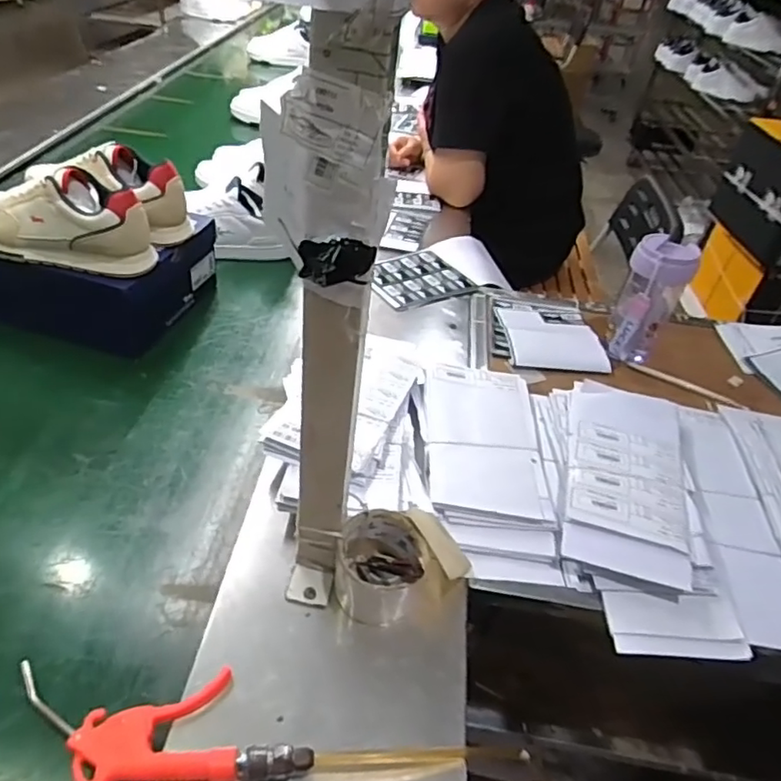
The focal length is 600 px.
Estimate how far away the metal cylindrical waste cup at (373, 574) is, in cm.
57.3
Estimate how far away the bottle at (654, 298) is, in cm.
86.9
